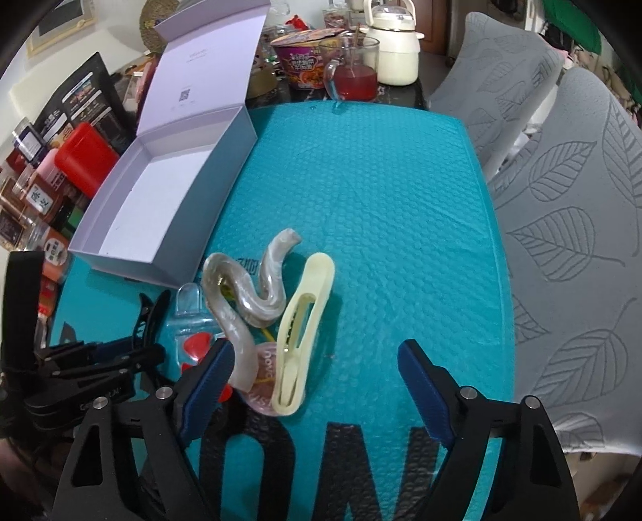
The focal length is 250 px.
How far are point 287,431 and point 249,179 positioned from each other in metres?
0.25

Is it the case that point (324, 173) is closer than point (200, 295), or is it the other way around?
point (200, 295)

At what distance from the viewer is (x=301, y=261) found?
209 mm

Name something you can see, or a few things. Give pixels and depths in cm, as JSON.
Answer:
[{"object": "S-curved pearly clip", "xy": [249, 289], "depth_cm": 16.0}, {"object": "cream clip", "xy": [307, 333], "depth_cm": 14.7}, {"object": "mat", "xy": [381, 200], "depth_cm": 21.9}, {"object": "box", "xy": [161, 192], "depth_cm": 28.3}]

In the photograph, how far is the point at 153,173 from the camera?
1.018ft

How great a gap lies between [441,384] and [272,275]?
0.416 feet

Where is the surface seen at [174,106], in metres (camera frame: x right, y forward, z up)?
(-0.210, 0.261, 0.251)

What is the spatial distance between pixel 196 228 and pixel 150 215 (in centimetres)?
12.4

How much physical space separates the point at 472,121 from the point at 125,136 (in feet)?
2.51

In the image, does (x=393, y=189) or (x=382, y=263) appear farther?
(x=393, y=189)

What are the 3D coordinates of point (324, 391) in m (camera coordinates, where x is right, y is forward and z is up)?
(0.007, 0.164, -0.085)

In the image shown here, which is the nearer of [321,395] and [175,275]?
[321,395]

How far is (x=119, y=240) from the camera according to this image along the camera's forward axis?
10.43 inches

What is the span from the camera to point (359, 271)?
19.7 centimetres

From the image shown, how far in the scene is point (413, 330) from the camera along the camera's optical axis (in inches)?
6.71

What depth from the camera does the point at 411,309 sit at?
0.18 meters

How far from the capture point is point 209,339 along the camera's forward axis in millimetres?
165

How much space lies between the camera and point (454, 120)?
0.24 m
